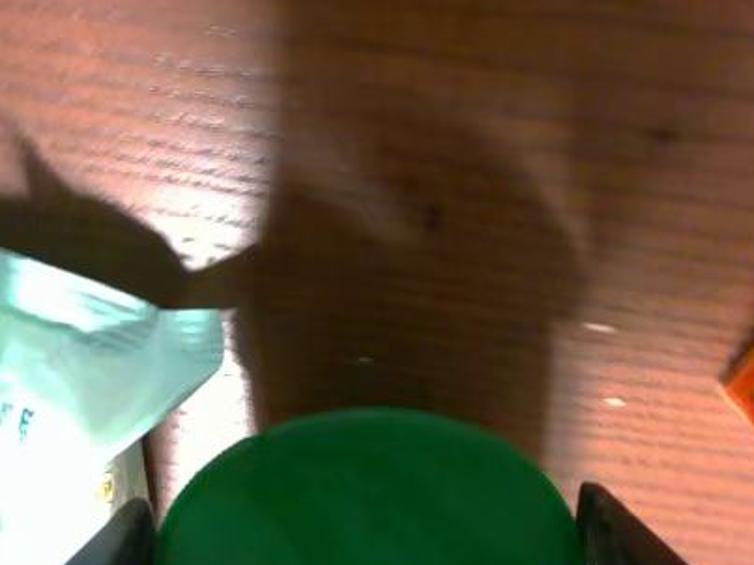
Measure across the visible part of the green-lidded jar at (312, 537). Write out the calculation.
Real size ≈ 5.7 cm
Opposite edges: (159, 537), (577, 537)
Apparent size = 577 - 159 = 418 px
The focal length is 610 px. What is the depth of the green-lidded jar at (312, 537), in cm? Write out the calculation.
Depth = focal length × real size / apparent size = 610 × 5.7 / 418 = 8.3 cm
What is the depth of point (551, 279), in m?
0.109
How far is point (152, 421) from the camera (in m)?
0.096
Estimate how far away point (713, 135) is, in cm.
9.6
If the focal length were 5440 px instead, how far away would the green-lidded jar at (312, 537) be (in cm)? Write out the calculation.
Depth = focal length × real size / apparent size = 5440 × 5.7 / 418 = 74.2 cm
